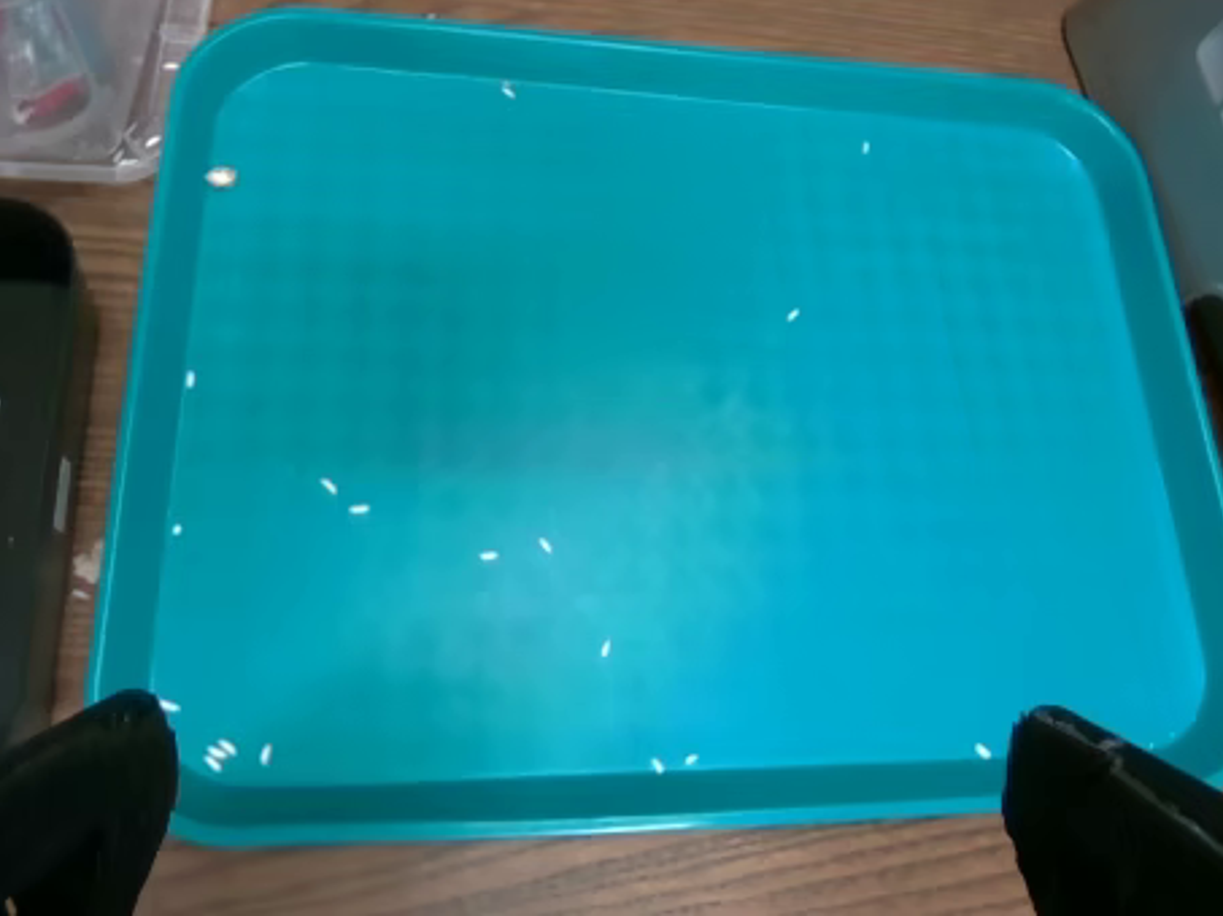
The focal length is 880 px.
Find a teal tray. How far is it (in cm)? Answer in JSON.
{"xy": [665, 482], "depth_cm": 32.4}
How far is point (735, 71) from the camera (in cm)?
37.5
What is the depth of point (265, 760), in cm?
27.5
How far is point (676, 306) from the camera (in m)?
0.347
